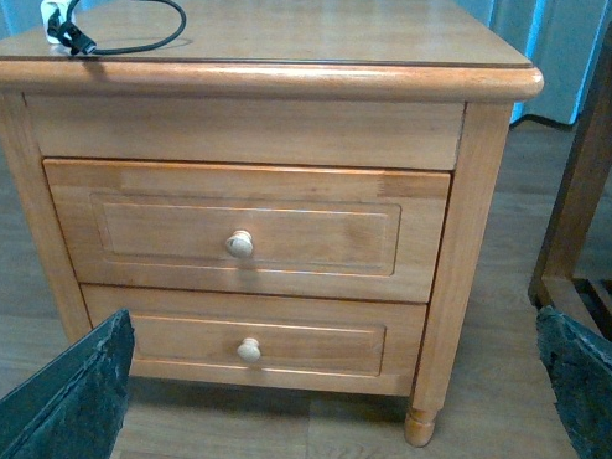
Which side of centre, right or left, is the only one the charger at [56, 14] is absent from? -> right
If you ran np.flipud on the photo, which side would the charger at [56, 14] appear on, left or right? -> left
